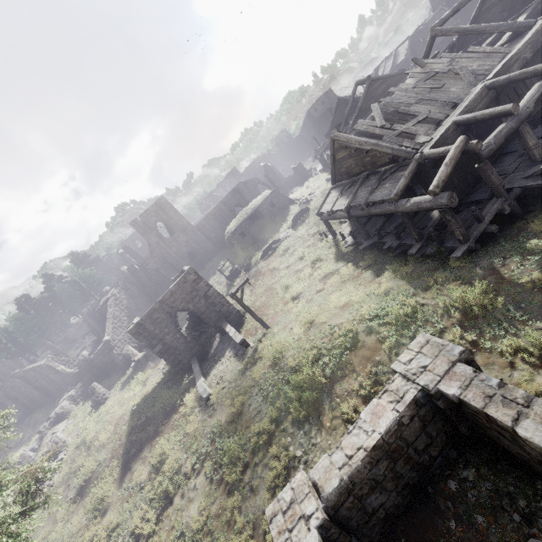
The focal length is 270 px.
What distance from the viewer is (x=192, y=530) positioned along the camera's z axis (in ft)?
30.6

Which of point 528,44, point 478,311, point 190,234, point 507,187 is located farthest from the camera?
point 190,234

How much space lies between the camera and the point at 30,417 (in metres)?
31.6

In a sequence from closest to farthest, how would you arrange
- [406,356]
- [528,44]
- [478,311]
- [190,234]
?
[406,356] → [478,311] → [528,44] → [190,234]

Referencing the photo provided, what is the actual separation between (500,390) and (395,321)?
5.58 m

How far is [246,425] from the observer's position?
37.5ft

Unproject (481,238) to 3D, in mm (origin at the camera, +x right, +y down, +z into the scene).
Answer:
(9003, -1395, 11594)

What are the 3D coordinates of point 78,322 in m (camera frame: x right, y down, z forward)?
(-45.28, 12.04, 63.69)

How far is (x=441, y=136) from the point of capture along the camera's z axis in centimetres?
1262

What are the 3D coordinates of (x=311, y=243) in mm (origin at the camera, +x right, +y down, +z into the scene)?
(3632, -2485, 24469)

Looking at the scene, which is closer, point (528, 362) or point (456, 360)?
point (456, 360)

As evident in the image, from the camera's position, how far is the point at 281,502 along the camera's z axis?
6.45 metres

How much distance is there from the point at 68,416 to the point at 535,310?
3551cm

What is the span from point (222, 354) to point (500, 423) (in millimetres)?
15240

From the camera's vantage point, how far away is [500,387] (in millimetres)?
5156

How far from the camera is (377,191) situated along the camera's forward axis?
1470 centimetres

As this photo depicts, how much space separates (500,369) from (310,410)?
20.1 ft

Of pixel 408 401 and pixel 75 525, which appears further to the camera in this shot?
pixel 75 525

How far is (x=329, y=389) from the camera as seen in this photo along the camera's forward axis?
33.8ft

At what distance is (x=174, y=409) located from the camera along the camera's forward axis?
1526cm

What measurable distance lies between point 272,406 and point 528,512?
7.87 m

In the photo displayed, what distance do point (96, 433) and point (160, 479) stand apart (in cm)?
1010

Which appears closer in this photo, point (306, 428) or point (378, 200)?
point (306, 428)
